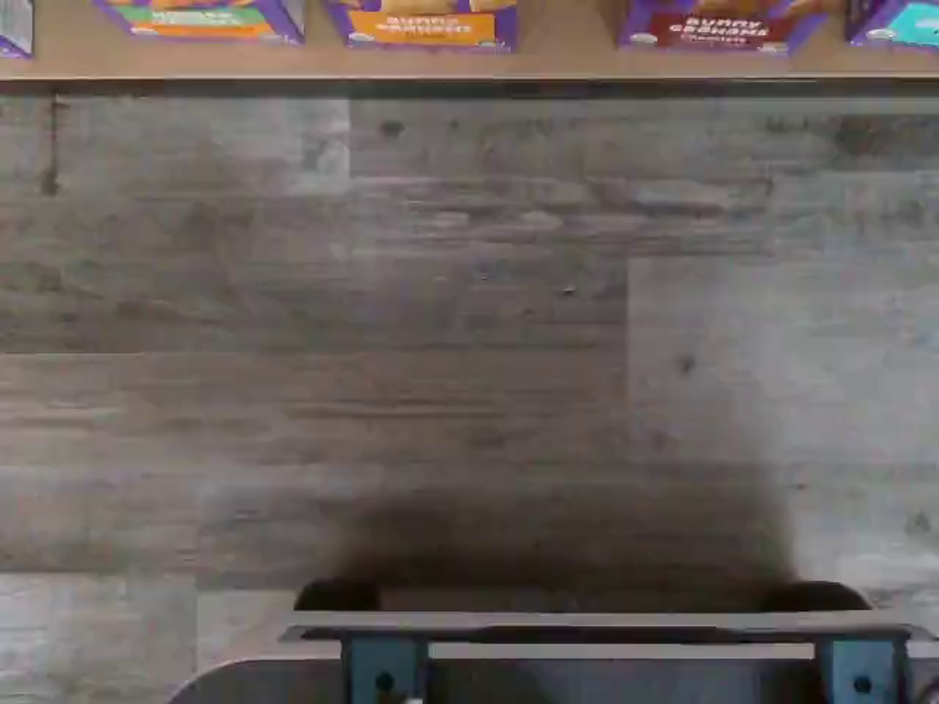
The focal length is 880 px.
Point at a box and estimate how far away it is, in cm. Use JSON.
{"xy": [474, 25], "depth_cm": 65.5}
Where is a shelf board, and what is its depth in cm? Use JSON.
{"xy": [568, 44], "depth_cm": 71.7}
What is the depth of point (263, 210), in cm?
79.5
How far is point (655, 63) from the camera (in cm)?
71.7
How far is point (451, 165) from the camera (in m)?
0.790
